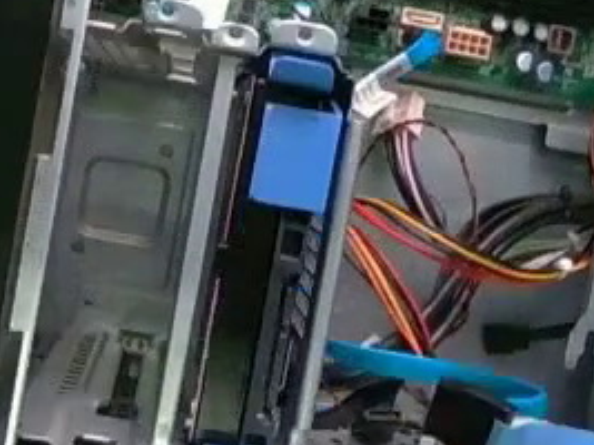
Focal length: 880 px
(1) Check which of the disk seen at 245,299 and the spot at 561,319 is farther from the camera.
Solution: the spot at 561,319
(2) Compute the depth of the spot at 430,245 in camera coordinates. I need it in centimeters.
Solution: ~32.1 cm
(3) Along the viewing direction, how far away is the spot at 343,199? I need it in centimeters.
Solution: ~24.4 cm
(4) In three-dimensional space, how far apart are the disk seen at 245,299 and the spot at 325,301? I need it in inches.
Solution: ~0.9 in
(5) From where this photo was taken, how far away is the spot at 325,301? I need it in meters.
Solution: ~0.246 m
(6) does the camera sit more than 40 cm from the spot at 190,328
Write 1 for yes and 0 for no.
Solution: 0
